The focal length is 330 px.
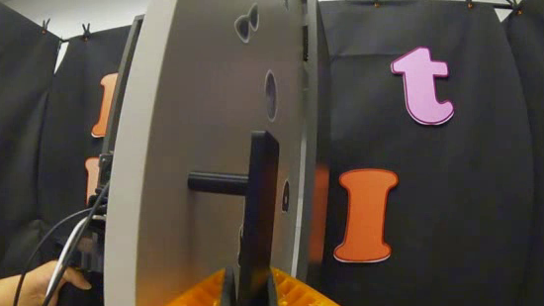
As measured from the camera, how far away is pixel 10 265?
0.877 metres

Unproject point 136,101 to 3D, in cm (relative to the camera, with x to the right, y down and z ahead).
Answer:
(-5.0, -2.1, 10.8)

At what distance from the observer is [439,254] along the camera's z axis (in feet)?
2.463

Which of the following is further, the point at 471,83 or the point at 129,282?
the point at 471,83

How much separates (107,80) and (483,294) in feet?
5.438

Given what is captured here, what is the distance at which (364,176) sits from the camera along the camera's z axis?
852mm

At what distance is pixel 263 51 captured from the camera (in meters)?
0.251

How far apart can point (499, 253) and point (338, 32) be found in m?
0.930

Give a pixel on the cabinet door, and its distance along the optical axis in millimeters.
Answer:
(193, 107), 138 millimeters

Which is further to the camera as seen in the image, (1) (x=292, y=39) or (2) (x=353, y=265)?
(2) (x=353, y=265)

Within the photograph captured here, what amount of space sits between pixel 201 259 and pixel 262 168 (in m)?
0.064

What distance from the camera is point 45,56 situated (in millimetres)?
1315

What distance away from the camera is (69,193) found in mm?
1117

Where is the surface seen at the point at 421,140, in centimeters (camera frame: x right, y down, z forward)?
(43.0, -3.3, 83.8)

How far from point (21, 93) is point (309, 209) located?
1.482m

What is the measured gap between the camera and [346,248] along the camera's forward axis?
818 mm

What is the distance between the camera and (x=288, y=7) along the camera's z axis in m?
0.368
